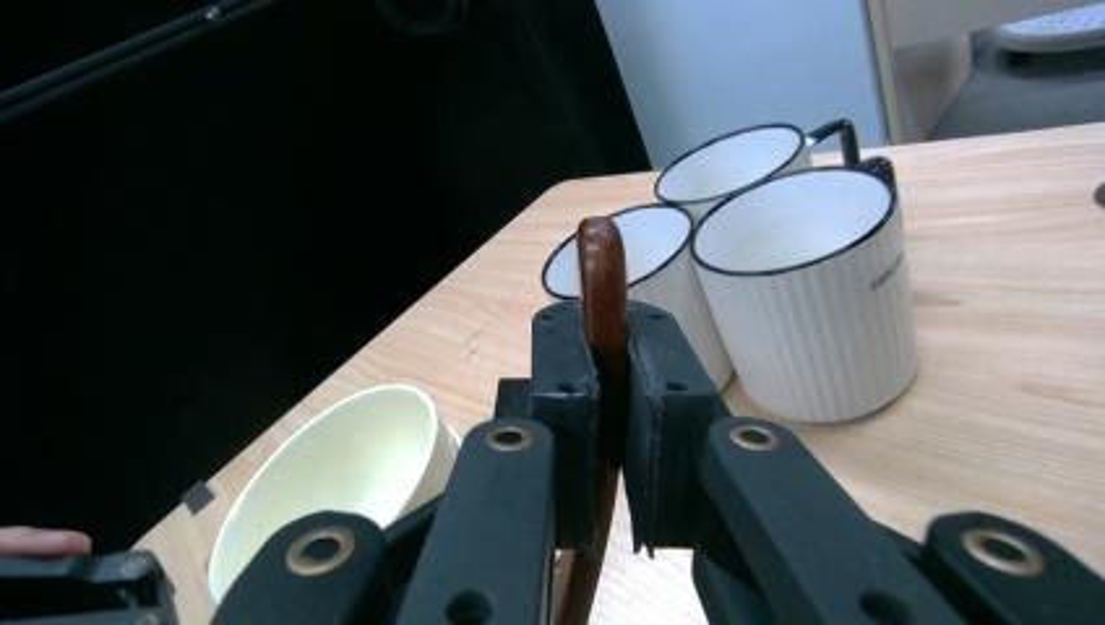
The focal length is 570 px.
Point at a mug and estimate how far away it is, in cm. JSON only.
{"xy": [798, 240], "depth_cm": 28.3}
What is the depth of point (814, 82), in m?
1.45
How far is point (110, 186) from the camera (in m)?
1.06
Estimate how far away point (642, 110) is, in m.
1.84
